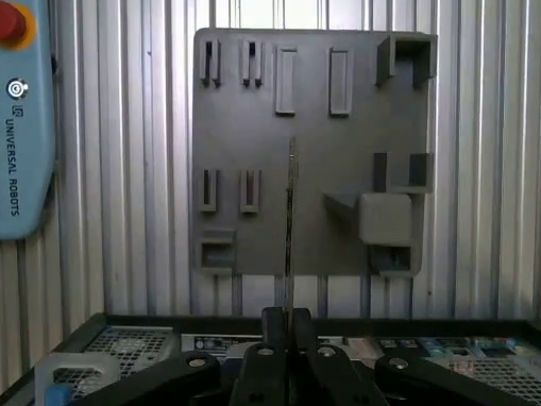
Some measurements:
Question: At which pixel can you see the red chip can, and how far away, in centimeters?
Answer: Can't see any red chip can.

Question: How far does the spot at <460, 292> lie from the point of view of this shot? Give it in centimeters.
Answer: 39.3

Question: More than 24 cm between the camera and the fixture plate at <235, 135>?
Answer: Yes.

